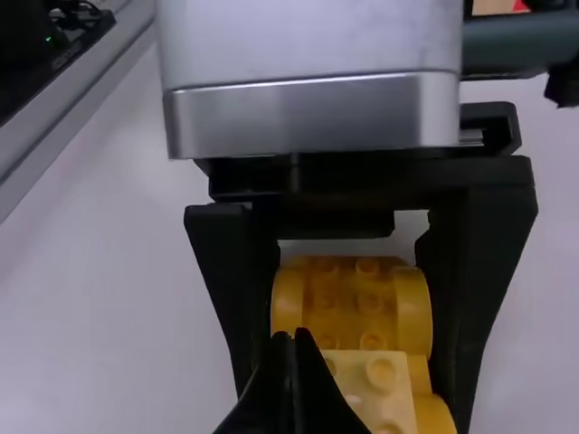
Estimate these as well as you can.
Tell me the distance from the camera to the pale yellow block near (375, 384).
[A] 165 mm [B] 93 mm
B
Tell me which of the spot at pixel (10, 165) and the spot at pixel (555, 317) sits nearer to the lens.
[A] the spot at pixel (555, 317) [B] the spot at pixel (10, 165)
A
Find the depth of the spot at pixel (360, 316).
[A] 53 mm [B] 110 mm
B
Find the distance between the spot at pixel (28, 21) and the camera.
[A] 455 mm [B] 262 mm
B
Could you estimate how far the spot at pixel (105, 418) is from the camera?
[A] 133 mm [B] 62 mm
A
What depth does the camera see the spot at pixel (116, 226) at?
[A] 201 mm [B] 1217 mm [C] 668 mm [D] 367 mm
A
